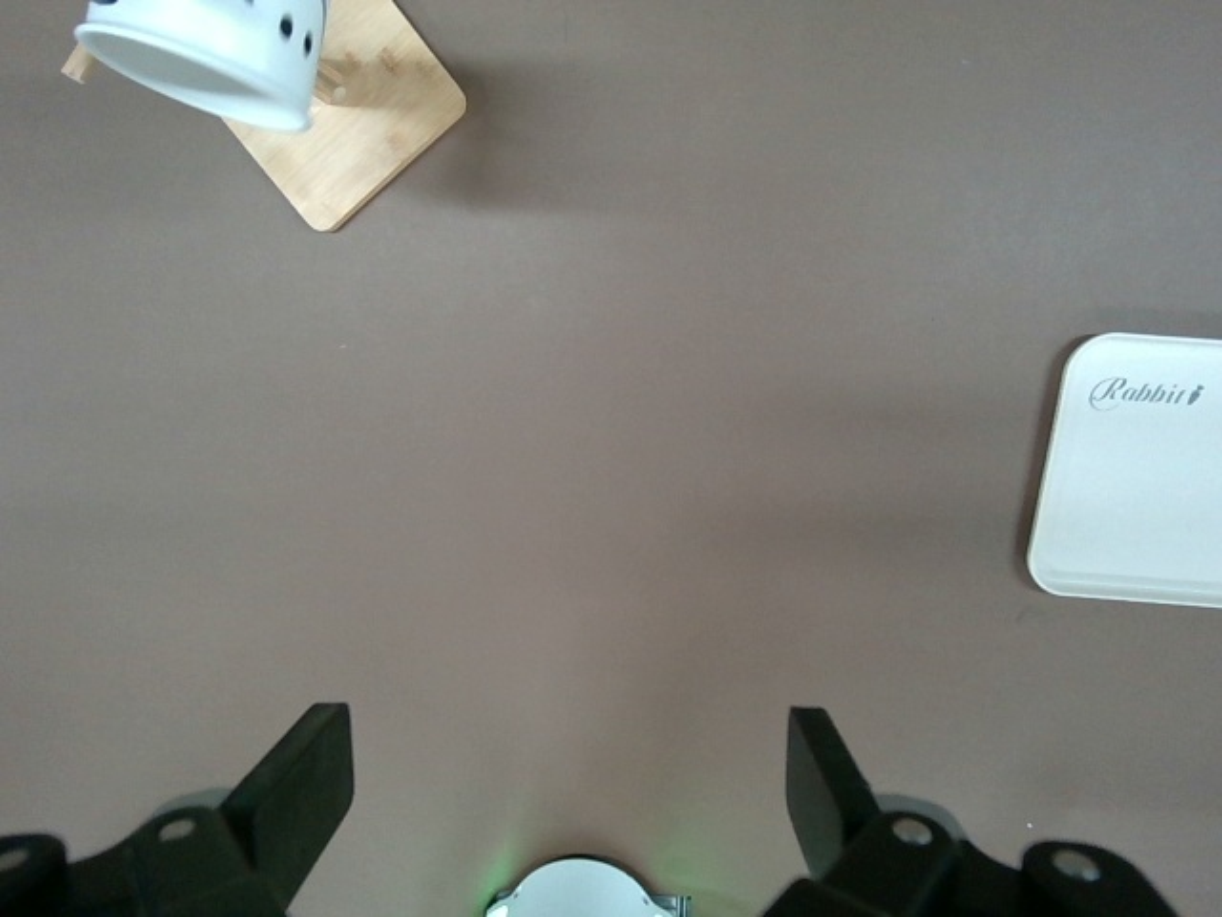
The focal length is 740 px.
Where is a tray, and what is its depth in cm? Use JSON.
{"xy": [1137, 469], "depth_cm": 60.5}
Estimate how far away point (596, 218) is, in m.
0.586
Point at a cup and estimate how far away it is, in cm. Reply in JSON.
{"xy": [201, 60], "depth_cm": 30.6}
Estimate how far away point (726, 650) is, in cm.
66.0
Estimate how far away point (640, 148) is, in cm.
57.3
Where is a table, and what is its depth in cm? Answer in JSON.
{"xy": [569, 784], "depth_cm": 69.6}
